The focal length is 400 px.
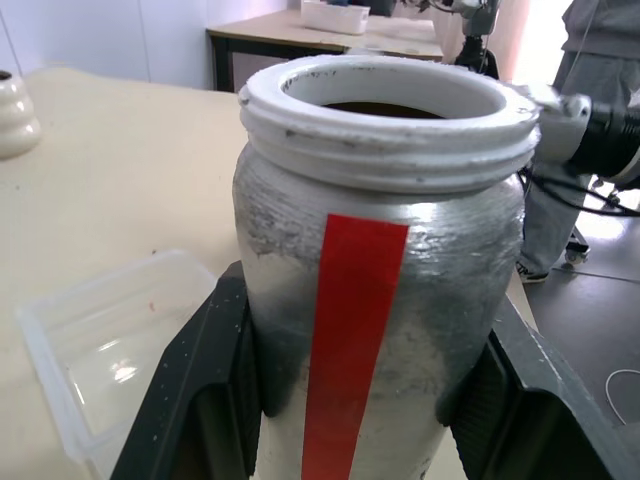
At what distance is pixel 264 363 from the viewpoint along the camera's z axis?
69mm

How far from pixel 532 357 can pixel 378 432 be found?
2.8 centimetres

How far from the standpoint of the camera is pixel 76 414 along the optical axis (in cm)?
20.0

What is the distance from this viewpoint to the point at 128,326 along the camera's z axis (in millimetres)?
255

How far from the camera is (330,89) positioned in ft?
0.23

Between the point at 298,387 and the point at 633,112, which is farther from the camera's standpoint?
the point at 633,112

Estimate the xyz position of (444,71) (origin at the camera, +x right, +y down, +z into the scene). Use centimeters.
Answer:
(2.1, -2.9, 6.7)

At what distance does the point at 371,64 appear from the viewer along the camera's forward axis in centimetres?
6.8

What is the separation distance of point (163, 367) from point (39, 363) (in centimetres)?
21.9

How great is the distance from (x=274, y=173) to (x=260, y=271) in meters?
0.01

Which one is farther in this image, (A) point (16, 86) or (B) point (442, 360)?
(A) point (16, 86)

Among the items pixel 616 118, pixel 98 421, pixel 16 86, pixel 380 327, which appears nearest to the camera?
pixel 380 327

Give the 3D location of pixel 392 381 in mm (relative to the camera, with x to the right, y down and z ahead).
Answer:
(11, 22, 60)

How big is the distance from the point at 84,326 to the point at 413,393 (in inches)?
9.92

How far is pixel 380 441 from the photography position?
0.223 feet

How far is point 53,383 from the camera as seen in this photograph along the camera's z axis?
0.21m

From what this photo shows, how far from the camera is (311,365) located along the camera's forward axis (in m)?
0.06

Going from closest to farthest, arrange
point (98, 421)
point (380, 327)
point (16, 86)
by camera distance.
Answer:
1. point (380, 327)
2. point (98, 421)
3. point (16, 86)

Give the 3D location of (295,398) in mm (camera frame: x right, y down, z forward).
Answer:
(-4, 27, 67)

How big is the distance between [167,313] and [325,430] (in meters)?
0.22

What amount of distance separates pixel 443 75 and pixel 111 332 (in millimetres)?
254

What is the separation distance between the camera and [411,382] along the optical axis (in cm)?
6.1

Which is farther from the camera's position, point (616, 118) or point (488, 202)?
point (616, 118)
